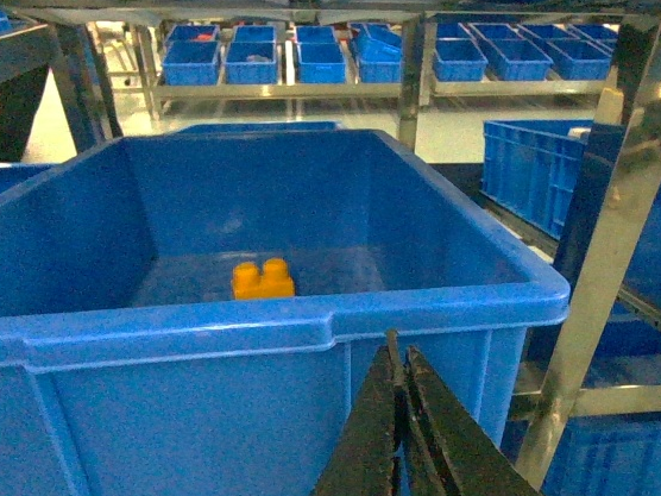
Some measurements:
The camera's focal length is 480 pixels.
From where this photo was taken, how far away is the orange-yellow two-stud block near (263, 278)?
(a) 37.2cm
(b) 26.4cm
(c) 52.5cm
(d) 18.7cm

(c) 52.5cm

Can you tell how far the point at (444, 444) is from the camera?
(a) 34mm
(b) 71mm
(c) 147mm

(b) 71mm

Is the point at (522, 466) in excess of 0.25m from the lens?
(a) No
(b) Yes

(b) Yes

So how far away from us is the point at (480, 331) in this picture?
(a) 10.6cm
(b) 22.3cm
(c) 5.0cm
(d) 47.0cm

(b) 22.3cm

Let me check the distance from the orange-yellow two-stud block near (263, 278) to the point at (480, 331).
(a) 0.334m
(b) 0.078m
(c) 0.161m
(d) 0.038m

(a) 0.334m

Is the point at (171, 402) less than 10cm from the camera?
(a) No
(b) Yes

(a) No

